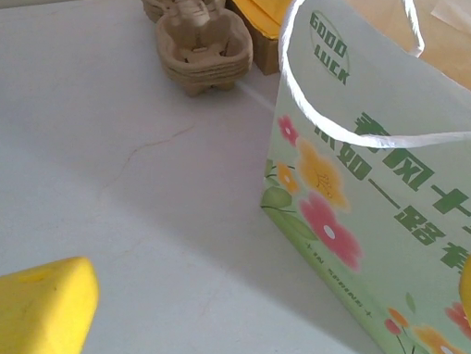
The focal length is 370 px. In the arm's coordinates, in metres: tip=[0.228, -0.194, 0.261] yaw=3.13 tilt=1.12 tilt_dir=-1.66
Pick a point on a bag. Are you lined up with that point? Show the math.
Bag: pixel (397, 176)
Going straight down, the gripper lands: below the picture
Error right in the picture ≈ 0.064 m
Error up in the picture ≈ 0.063 m
Picture right, in the arm's axes = (cos(yaw), sin(yaw)) = (cos(3.13), sin(3.13)) = (-1.000, 0.012)
Picture up, in the arm's axes = (-sin(yaw), cos(yaw)) = (-0.012, -1.000)
Move = error right · picture right + error up · picture up = 0.064 · (-1.000, 0.012) + 0.063 · (-0.012, -1.000) = (-0.065, -0.062) m
Target = tip + move = (0.228, -0.194) + (-0.065, -0.062) = (0.163, -0.256) m
Length of the move = √((-0.065)² + (-0.062)²) = 0.090 m
Lined up (within 0.02 m)? 0.090 ≥ 0.02, so no
